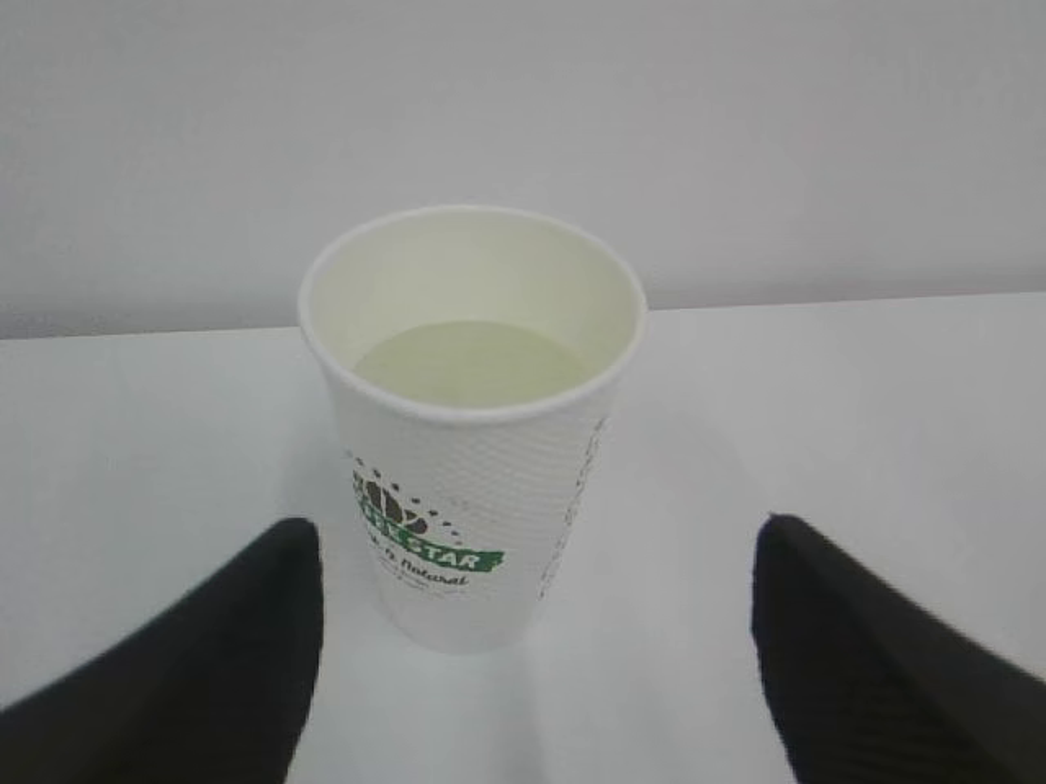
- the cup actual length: 11.5 centimetres
